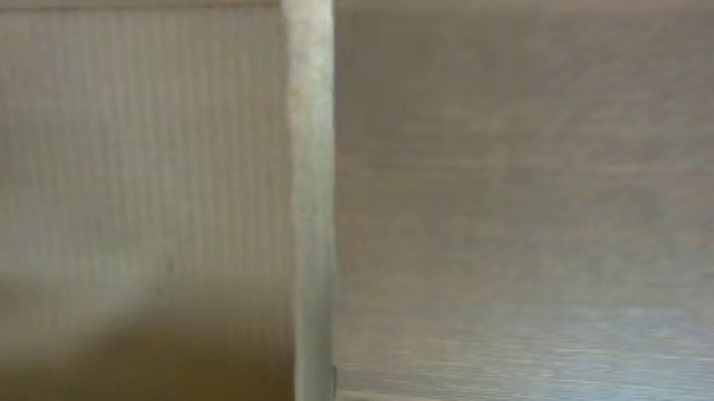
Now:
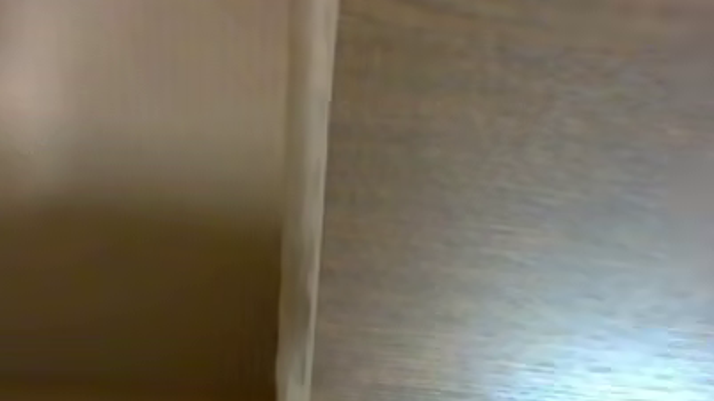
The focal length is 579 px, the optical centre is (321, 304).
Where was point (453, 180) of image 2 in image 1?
[353, 251]
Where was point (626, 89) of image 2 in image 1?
[430, 203]
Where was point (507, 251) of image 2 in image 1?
[385, 287]
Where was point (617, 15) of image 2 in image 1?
[419, 171]
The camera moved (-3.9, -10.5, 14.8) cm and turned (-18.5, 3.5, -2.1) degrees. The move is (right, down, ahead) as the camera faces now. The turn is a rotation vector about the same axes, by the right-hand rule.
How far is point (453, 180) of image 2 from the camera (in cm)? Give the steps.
Same point in image 1: (353, 251)
Lens distortion: small
With the camera's turn undone = (353, 251) rotated by (18.5, -3.5, 2.1) degrees = (324, 50)
Parallax in y = 50 − 180 = -130 px
Pixels from centre = 50 − 304 = -254 px
Depth = (focal length × move down − pixels from centre × move ahead) ÷ parallax = (579 × (-10.5) − (-254) × 14.8) ÷ (-130) = (-6079.5 − (-3759.2)) ÷ (-130) = -2320.3 ÷ (-130) = 17.8 cm
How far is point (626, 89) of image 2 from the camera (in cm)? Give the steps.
Same point in image 1: (430, 203)
Lens distortion: small
With the camera's turn undone = (430, 203) rotated by (18.5, -3.5, 2.1) degrees = (412, -3)
Parallax in x = 412 − 626 = -214 px
Pixels from centre = 412 − 321 = 91 px
Depth = (focal length × move right − pixels from centre × move ahead) ÷ parallax = (579 × (-3.9) − 91 × 14.8) ÷ (-214) = (-2258.1 − 1346.8) ÷ (-214) = -3604.9 ÷ (-214) = 16.8 cm
